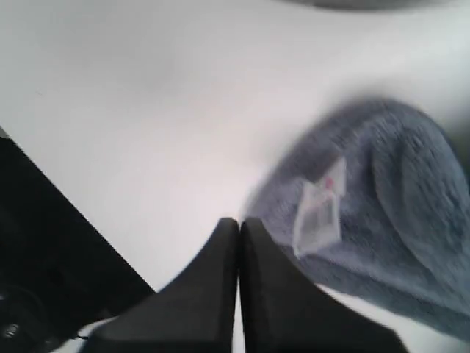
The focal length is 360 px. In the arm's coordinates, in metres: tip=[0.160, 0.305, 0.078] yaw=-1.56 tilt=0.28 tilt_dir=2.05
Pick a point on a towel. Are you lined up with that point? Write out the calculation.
Towel: pixel (400, 255)
Spot straight below the gripper: (276, 152)
Error right in the image ≈ 0.068 m
Error up in the image ≈ -0.038 m
Image right, in the arm's axes = (cos(yaw), sin(yaw)) = (cos(-1.56), sin(-1.56)) = (0.011, -1.000)
Image up, in the arm's axes = (-sin(yaw), cos(yaw)) = (1.000, 0.011)
Move = error right · image right + error up · image up = 0.068 · (0.011, -1.000) + (-0.038) · (1.000, 0.011) = (-0.037, -0.068) m
Goal = tip + move = (0.160, 0.305) + (-0.037, -0.068) = (0.123, 0.237) m
Distance to move = √((-0.037)² + (-0.068)²) = 0.077 m
Lined up (within 0.02 m)? 0.077 ≥ 0.02, so no
